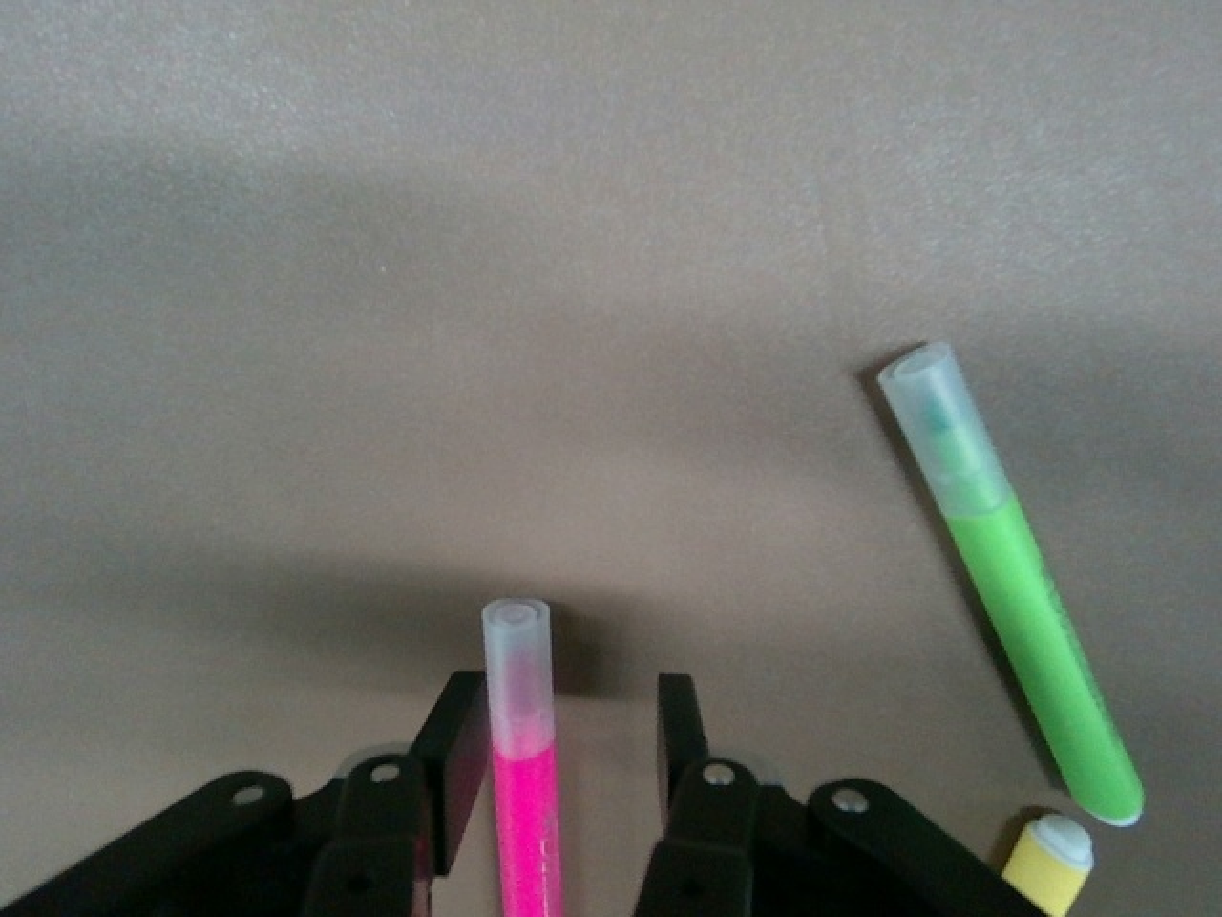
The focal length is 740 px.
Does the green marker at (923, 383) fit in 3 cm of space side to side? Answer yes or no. yes
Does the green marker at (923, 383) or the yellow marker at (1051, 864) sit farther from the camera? The farther one is the yellow marker.
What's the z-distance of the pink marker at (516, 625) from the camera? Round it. Roughly 17 cm from the viewpoint.
